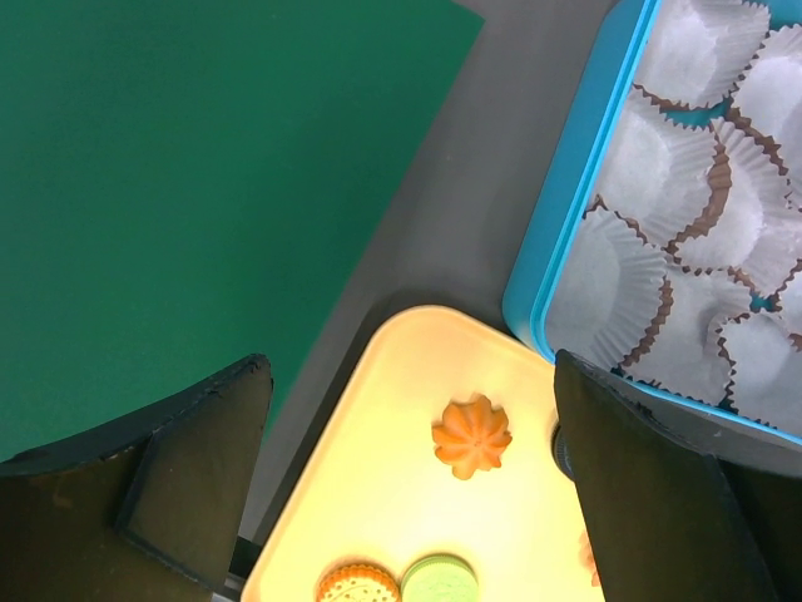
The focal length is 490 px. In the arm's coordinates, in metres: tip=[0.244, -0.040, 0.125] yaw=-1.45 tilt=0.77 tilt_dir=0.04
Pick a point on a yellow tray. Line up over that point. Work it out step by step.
Yellow tray: at (374, 498)
Where the gripper would land: (397, 318)
Offset right in the image ≈ -0.015 m
Offset up in the image ≈ -0.103 m
Image right, in the arm's axes = (cos(yaw), sin(yaw)) = (cos(-1.45), sin(-1.45)) = (0.121, -0.993)
Image up, in the arm's axes = (-sin(yaw), cos(yaw)) = (0.993, 0.121)
Move = offset right · image right + offset up · image up = -0.015 · (0.121, -0.993) + (-0.103) · (0.993, 0.121) = (-0.104, 0.002) m
Target = tip + move = (0.244, -0.040) + (-0.104, 0.002) = (0.140, -0.038) m
Length of the move = √((-0.104)² + 0.002²) = 0.104 m
Lined up already (within 0.02 m)? 0.104 ≥ 0.02, so no
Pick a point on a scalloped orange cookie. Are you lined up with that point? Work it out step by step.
Scalloped orange cookie: at (471, 438)
Where the gripper would land: (397, 318)
Offset right in the image ≈ 0.038 m
Offset up in the image ≈ -0.065 m
Image right, in the arm's axes = (cos(yaw), sin(yaw)) = (cos(-1.45), sin(-1.45)) = (0.121, -0.993)
Image up, in the arm's axes = (-sin(yaw), cos(yaw)) = (0.993, 0.121)
Move = offset right · image right + offset up · image up = 0.038 · (0.121, -0.993) + (-0.065) · (0.993, 0.121) = (-0.060, -0.046) m
Target = tip + move = (0.244, -0.040) + (-0.060, -0.046) = (0.184, -0.086) m
Length of the move = √((-0.060)² + (-0.046)²) = 0.076 m
Lined up (within 0.02 m)? 0.076 ≥ 0.02, so no
